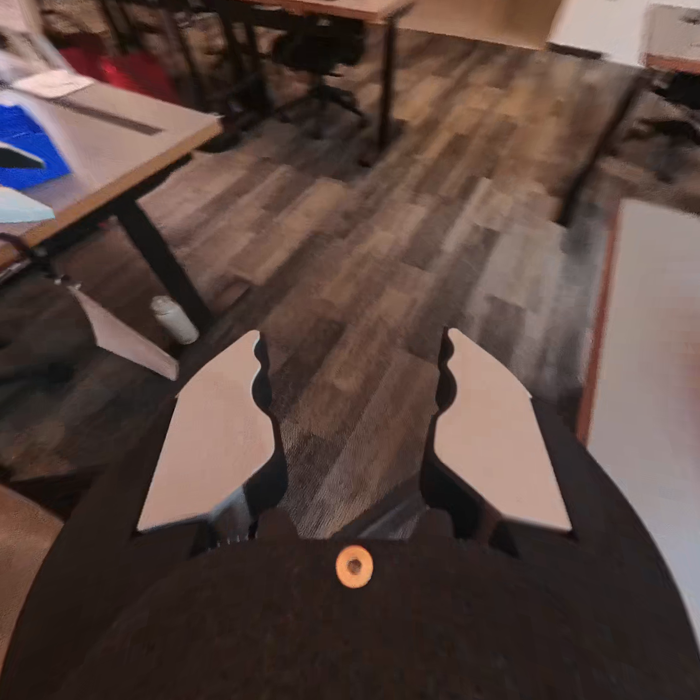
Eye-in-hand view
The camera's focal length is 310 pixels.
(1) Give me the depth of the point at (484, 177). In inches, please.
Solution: 80.3 in
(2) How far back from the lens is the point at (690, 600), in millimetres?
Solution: 296 mm
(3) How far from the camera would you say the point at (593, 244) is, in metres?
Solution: 1.693 m
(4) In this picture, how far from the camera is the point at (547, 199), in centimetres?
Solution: 191.3 cm
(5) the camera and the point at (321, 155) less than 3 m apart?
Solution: yep
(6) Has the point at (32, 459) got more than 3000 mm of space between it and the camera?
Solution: nope
